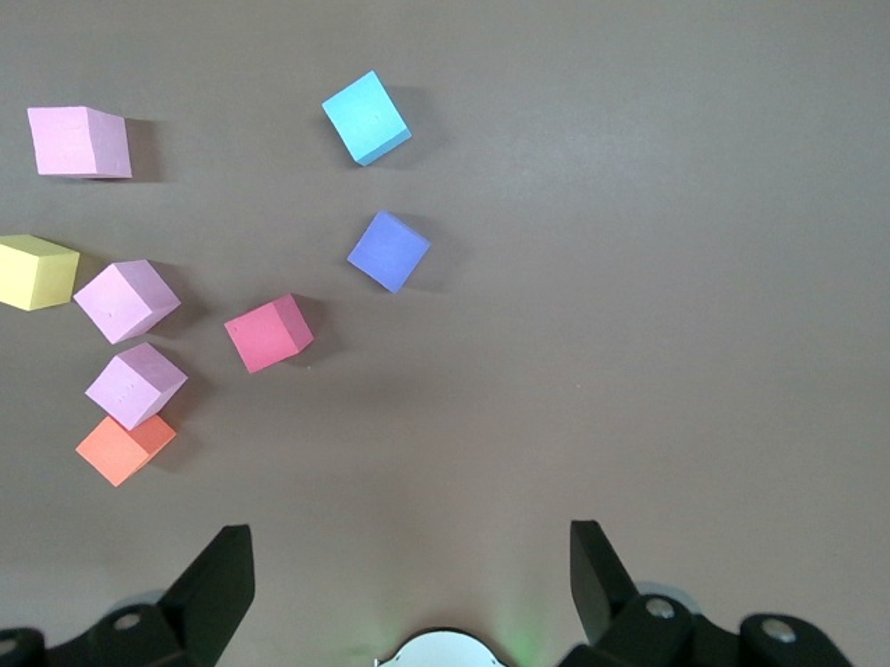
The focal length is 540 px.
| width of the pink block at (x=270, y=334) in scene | 7.7 centimeters |
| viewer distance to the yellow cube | 54.8 centimeters |
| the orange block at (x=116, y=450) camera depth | 59.0 centimeters |
